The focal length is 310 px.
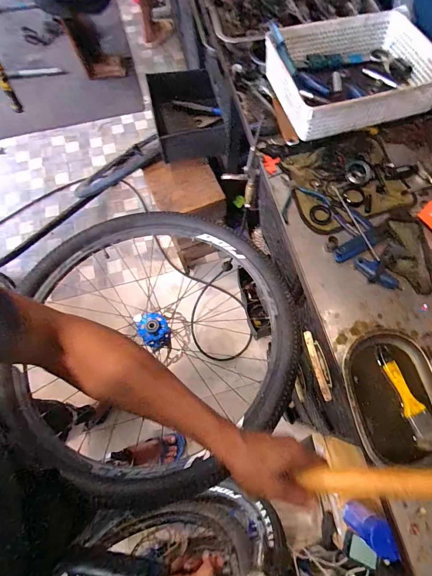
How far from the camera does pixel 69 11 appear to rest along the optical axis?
1.773 m

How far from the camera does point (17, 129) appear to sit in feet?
6.890

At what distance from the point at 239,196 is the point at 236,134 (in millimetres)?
315

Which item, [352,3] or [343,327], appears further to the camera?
[352,3]

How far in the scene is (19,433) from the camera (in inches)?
25.98

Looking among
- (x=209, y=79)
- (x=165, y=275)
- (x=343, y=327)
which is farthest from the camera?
(x=165, y=275)

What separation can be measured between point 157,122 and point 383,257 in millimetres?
900

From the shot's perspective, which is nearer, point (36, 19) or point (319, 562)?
point (319, 562)

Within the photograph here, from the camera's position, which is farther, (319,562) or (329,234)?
(319,562)

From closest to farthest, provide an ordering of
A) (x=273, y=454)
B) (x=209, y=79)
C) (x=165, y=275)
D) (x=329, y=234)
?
(x=273, y=454)
(x=329, y=234)
(x=209, y=79)
(x=165, y=275)

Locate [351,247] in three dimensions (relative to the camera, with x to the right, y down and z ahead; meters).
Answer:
(0.265, -0.079, 0.575)

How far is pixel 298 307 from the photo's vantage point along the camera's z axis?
0.725 meters

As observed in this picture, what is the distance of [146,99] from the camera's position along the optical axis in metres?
1.940

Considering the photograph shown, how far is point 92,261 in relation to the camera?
1.539 metres

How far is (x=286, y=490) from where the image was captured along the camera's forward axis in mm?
360

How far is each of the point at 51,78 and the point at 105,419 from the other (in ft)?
6.874

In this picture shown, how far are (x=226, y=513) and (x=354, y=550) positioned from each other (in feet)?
1.464

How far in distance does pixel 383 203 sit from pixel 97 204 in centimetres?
144.5

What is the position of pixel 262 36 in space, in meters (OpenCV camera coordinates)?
(0.106, -0.541, 0.658)

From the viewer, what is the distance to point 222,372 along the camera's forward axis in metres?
1.364

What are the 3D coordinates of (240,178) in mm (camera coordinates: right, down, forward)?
(63, -255, 720)

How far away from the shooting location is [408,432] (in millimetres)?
463

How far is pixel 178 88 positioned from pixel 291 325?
0.965m
